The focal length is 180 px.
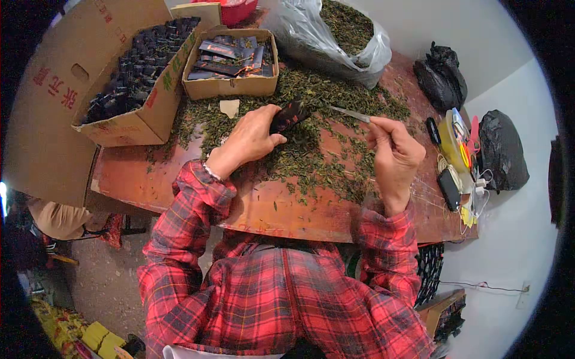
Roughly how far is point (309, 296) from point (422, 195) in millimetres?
467

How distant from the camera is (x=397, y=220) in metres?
0.240

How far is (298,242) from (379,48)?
1.864 ft

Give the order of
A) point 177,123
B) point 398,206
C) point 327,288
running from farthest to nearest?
point 177,123 → point 327,288 → point 398,206

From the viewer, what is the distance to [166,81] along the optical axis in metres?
0.276

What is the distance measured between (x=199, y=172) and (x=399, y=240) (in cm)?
35.3

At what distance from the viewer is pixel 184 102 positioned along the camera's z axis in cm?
36.5

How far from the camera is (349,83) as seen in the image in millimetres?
413

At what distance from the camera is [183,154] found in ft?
1.172

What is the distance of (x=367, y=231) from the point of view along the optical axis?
0.317 m

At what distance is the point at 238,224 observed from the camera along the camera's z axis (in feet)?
1.153

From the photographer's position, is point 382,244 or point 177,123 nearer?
point 382,244

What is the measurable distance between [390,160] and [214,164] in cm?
25.5

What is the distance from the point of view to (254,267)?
0.335 metres

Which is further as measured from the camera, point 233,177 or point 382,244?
point 233,177

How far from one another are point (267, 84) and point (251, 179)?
0.213 metres

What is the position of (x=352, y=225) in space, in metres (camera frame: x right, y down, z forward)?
(0.162, 0.102, 0.394)

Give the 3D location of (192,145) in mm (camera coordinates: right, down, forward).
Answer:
(-197, -78, 363)

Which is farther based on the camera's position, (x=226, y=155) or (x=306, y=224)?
(x=306, y=224)

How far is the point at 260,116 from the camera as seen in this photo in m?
0.298

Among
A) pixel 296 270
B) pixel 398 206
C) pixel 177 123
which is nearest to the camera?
pixel 398 206

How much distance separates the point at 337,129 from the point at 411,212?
0.324 metres

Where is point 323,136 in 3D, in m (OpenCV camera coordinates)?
(0.099, -0.108, 0.425)
